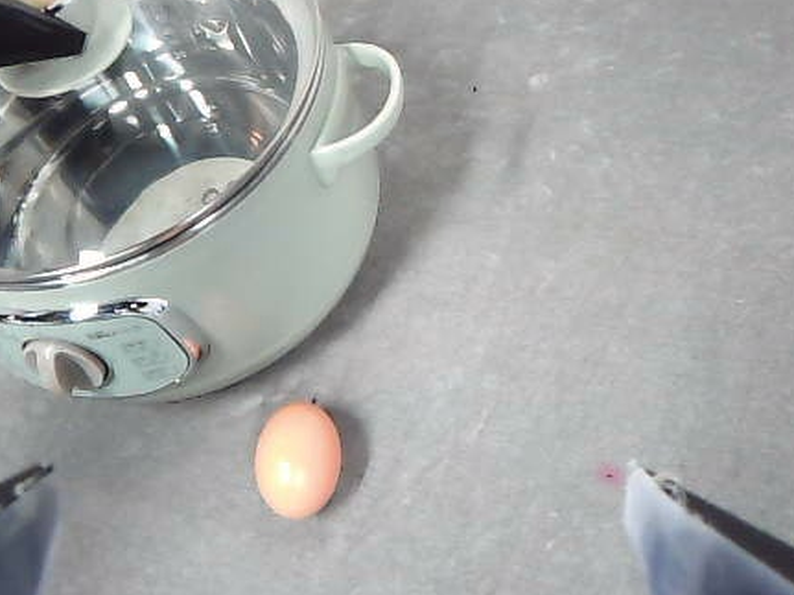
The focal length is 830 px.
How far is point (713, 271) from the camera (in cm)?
43.6
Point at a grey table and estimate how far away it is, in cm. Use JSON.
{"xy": [680, 164], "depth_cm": 47.4}
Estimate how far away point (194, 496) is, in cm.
44.1
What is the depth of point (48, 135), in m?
0.486
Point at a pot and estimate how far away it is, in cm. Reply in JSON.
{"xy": [295, 256], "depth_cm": 40.2}
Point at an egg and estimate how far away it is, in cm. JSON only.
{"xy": [297, 457], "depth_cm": 39.8}
